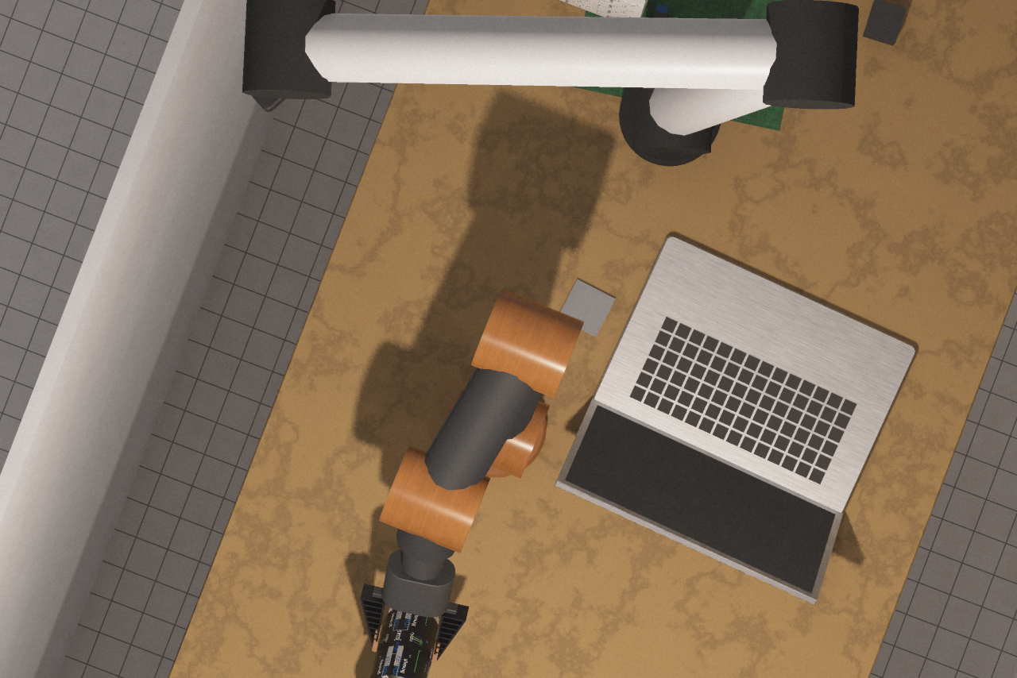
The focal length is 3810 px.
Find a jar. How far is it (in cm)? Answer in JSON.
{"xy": [405, 646], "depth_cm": 465.4}
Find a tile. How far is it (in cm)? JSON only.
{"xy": [588, 306], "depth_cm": 479.3}
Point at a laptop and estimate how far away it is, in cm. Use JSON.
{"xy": [736, 417], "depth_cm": 478.0}
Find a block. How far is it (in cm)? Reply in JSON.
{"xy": [884, 22], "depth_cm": 477.5}
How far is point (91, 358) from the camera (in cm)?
461.8
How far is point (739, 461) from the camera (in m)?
4.779
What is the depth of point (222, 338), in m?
5.722
